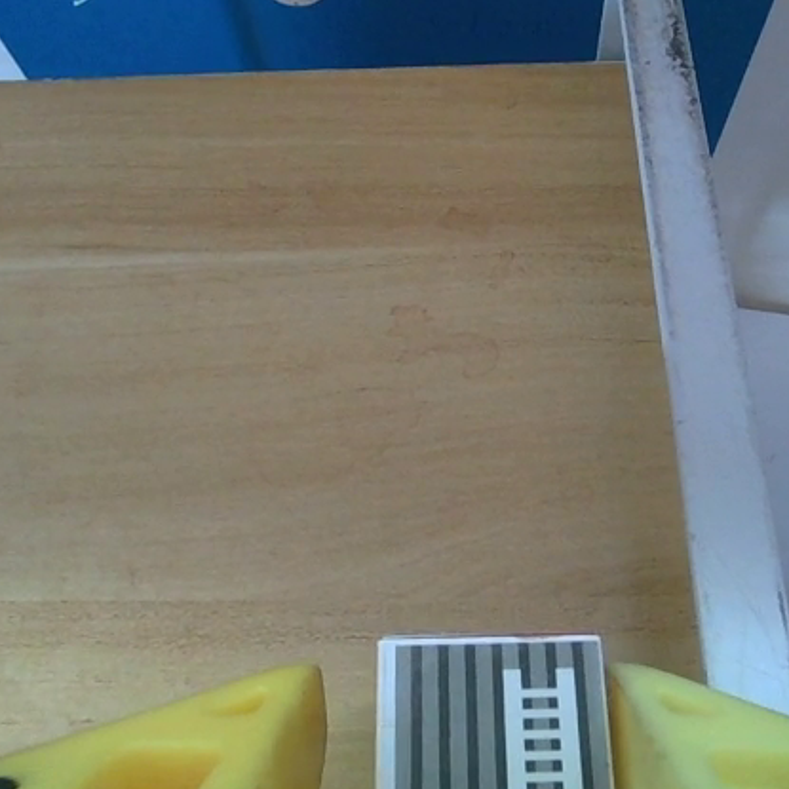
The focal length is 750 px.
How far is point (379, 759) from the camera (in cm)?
8.1
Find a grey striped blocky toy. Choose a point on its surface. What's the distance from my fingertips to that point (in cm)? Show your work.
Where the fingertips would meet: at (463, 700), depth ≈ 9.4 cm
Grey striped blocky toy: at (491, 759), depth ≈ 8.0 cm
Forward = object depth - fingertip depth = 8.0 - 9.4 = -1.4 cm
Right of the fingertips ≈ 0.3 cm
Down from the fingertips ≈ 0.1 cm
Straight-line distance = √(forward² + right² + down²) = √((-1.4)² + 0.3² + 0.1²) = 1.4 cm
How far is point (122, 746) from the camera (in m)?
0.071
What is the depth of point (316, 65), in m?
0.414
